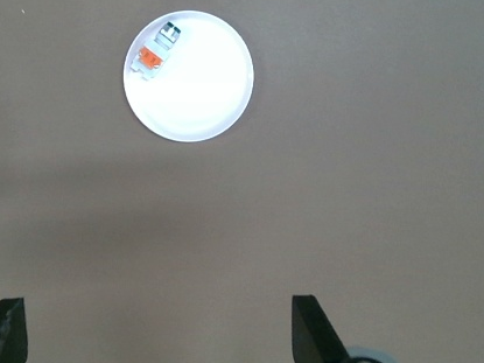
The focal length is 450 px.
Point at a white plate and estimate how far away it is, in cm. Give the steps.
Location: (198, 95)
Endpoints: (142, 30), (234, 122)
Span in the image = sqrt((234 - 142)**2 + (122 - 30)**2) = 130 px
Physical span ~ 18.4 cm
Distance = focal length * physical span / span in the image = 450 * 18.4 / 130 = 63.7 cm
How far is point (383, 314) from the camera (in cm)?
69.4
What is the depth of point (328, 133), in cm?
66.3
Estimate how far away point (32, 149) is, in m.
0.68
